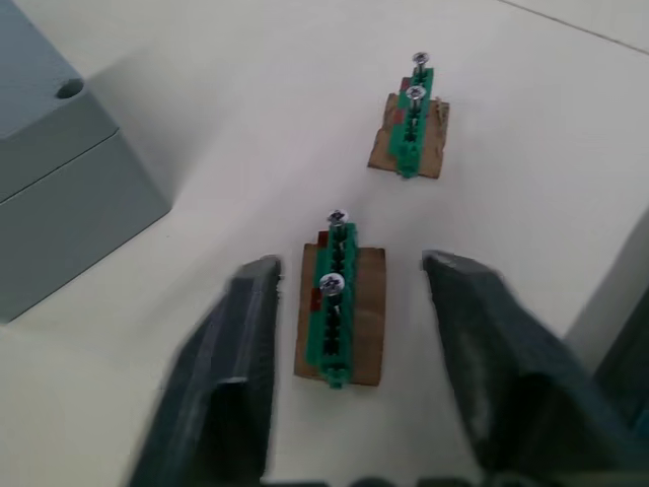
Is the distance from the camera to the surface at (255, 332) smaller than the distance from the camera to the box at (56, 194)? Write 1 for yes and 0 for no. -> 1
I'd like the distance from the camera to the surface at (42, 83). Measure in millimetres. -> 106 millimetres
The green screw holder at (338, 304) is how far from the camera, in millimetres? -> 107 millimetres
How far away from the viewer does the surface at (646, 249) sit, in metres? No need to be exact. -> 0.12 metres
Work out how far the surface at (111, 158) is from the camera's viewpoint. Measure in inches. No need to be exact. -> 5 inches
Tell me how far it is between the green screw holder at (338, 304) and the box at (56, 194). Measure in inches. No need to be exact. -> 3 inches
